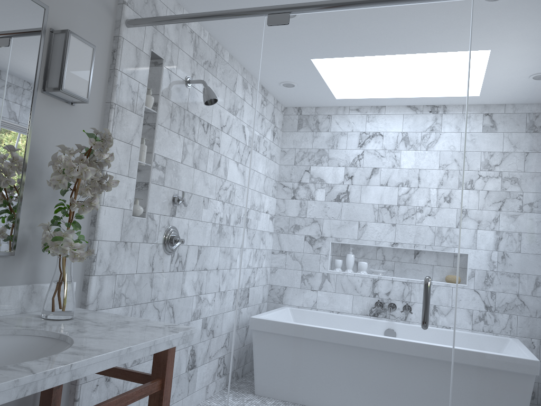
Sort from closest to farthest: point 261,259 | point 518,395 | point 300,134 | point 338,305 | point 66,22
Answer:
1. point 66,22
2. point 518,395
3. point 338,305
4. point 261,259
5. point 300,134

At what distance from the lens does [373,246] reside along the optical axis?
5870mm

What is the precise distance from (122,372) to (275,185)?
4.95 meters

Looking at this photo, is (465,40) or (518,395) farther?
(465,40)

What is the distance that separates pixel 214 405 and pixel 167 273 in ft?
4.59

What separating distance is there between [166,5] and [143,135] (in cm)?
331

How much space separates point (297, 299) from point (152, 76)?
341 centimetres

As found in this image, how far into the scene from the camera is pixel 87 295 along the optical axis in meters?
2.13

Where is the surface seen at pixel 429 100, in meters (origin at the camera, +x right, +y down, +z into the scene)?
(2.22, -1.43, 6.53)

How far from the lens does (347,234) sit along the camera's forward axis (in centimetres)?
602

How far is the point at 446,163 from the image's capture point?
6195mm

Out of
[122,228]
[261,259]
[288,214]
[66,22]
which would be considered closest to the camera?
[66,22]

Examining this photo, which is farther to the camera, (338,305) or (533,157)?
(533,157)

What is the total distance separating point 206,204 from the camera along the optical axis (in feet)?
18.2

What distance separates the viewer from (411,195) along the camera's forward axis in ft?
20.0

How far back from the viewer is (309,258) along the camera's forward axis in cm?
600

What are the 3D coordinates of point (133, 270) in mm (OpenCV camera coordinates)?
(-1408, 697, 4812)

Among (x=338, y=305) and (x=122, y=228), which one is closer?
(x=122, y=228)

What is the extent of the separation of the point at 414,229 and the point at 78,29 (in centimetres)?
478

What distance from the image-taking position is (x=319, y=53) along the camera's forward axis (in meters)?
6.31

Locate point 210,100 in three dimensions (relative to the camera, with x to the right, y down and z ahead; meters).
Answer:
(-0.76, -1.30, 5.93)

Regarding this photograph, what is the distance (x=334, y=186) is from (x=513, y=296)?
2526 mm

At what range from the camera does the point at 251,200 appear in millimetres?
6104
